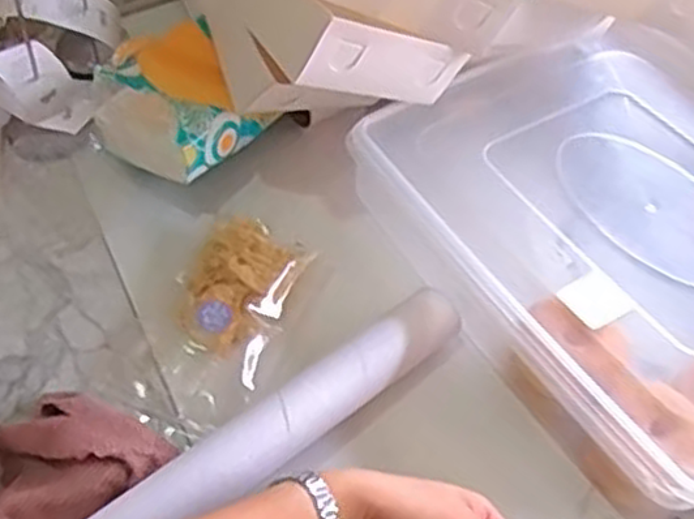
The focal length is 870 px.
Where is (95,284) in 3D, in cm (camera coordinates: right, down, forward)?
(-19.7, 2.0, 65.8)

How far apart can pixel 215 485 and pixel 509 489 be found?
10.37 inches

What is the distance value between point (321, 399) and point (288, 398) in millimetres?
21

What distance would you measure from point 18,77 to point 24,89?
1.1 centimetres

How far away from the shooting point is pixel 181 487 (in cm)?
50.2

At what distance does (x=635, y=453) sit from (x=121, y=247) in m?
0.400

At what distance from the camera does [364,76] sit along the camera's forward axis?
0.612 m

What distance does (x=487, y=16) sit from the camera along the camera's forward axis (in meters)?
0.610

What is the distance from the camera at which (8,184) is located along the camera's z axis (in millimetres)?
706

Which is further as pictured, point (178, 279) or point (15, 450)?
point (178, 279)

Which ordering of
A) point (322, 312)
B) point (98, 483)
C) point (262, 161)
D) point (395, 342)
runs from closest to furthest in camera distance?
point (98, 483) < point (395, 342) < point (322, 312) < point (262, 161)

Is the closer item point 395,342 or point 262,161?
point 395,342

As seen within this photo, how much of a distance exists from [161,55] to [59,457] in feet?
0.992

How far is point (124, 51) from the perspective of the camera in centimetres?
65.6

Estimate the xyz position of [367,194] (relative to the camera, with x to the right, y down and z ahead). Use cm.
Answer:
(1.3, -5.1, 68.6)

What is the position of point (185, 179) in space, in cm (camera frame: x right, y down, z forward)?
(-12.6, -6.2, 65.9)

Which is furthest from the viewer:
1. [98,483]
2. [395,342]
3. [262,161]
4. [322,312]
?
[262,161]

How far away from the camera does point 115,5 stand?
0.837 metres

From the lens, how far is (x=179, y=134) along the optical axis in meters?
0.652

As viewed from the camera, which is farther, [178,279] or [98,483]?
[178,279]

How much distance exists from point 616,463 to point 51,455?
343mm

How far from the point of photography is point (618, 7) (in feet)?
2.009

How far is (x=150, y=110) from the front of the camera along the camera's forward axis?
2.179 ft
